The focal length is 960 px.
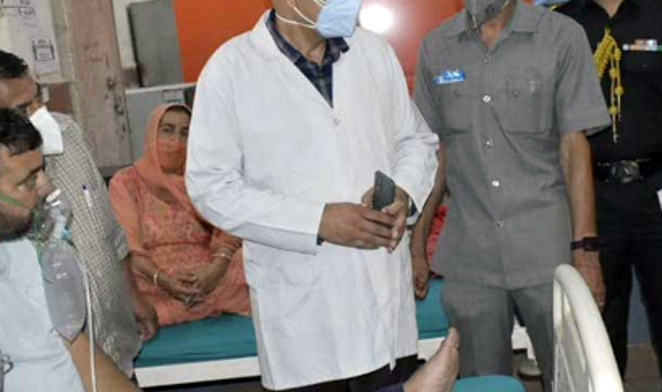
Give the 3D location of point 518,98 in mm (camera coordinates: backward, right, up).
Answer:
(-2660, 523, 272)

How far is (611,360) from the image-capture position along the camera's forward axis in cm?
162

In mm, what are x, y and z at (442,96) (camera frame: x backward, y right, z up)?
(-2779, 324, 288)

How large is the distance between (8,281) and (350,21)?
1019 mm

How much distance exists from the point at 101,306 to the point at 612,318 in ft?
5.10

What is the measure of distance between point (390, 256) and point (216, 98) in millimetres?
605

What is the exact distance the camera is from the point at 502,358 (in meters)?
2.79

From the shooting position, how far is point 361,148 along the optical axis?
248 centimetres

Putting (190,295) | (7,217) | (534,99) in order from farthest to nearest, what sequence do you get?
(190,295)
(534,99)
(7,217)

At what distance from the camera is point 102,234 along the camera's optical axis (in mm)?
2841

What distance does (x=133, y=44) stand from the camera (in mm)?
8160

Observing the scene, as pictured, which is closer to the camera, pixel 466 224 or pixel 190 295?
pixel 466 224

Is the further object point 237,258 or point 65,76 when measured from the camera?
point 65,76

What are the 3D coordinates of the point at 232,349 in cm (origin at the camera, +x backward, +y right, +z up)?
(-365, -37, -58)

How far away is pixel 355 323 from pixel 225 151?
55 centimetres

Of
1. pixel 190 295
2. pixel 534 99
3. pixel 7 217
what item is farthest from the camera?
pixel 190 295

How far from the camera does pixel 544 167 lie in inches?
106

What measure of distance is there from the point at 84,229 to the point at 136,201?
4.57 ft

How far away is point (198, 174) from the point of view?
246cm

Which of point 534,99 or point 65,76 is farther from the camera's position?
point 65,76

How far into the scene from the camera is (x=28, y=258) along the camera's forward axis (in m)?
2.23

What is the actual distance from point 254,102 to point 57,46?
10.4 feet

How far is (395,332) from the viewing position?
254cm
